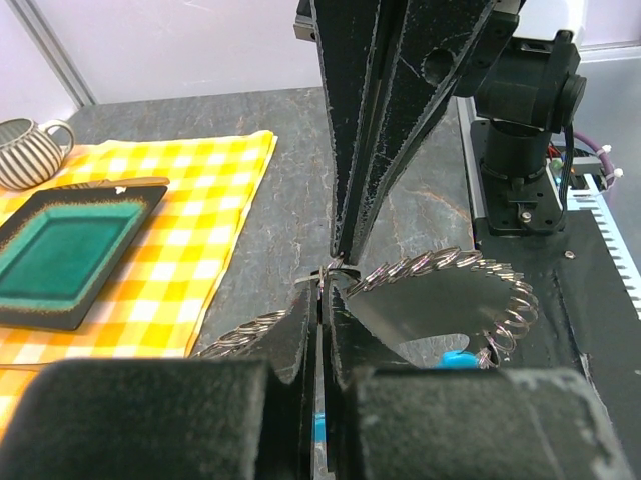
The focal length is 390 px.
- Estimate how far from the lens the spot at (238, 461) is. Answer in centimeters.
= 2.9
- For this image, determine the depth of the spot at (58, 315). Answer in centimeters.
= 37.7
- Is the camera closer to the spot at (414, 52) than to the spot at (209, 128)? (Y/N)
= Y
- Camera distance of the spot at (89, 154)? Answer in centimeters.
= 61.5
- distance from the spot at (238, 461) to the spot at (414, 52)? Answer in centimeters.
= 10.4
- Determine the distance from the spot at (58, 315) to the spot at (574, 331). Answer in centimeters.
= 46.2
